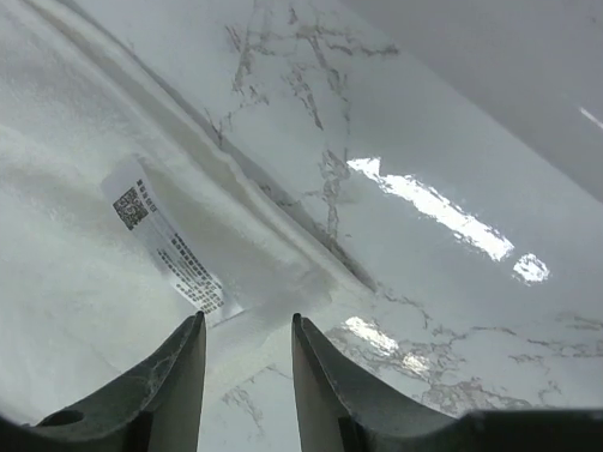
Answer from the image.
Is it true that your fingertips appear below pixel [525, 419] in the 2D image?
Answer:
nope
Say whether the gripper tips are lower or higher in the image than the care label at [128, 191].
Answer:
lower
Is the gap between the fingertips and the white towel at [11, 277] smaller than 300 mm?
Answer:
yep
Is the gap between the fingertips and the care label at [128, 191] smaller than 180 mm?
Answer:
yep
